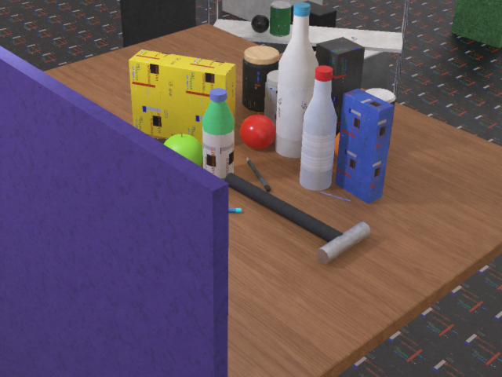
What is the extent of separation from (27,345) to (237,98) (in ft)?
2.433

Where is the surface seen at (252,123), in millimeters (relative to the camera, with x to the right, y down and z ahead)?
(2, -128, 1509)

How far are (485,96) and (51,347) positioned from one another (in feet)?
10.364

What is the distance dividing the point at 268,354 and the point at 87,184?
14.16 inches

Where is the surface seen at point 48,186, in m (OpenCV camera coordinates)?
(-0.262, -0.003, 0.981)

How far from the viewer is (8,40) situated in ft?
14.376

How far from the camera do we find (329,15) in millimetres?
4066

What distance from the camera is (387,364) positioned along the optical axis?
227.4 cm

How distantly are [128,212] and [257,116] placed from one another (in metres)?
0.719

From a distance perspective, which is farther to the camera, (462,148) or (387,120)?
(462,148)

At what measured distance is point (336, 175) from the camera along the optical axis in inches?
56.21

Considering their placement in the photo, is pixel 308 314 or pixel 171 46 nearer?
pixel 308 314

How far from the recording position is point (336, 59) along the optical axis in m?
1.438

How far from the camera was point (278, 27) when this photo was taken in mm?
2717

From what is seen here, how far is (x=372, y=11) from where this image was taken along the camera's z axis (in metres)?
4.932

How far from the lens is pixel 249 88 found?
65.36 inches

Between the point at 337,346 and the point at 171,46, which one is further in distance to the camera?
the point at 171,46
